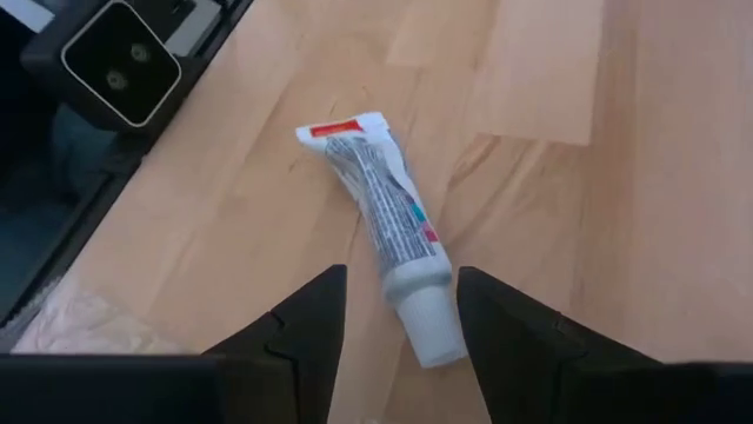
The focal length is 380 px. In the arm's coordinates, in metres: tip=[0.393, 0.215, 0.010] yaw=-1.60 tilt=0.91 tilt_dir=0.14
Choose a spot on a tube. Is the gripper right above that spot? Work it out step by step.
Tube: pixel (385, 222)
Where the gripper would land: (410, 279)
Offset right in the picture ≈ -0.007 m
Offset up in the picture ≈ 0.019 m
Picture right, in the arm's axes = (cos(yaw), sin(yaw)) = (cos(-1.60), sin(-1.60)) = (-0.029, -1.000)
Picture up, in the arm's axes = (-sin(yaw), cos(yaw)) = (1.000, -0.029)
Move = offset right × picture right + offset up × picture up = -0.007 × (-0.029, -1.000) + 0.019 × (1.000, -0.029) = (0.019, 0.006) m
Target = tip + move = (0.393, 0.215) + (0.019, 0.006) = (0.412, 0.221) m
Length of the move = √(0.019² + 0.006²) = 0.01992 m
Lined up (within 0.02 m)? 0.01992 < 0.02, so yes
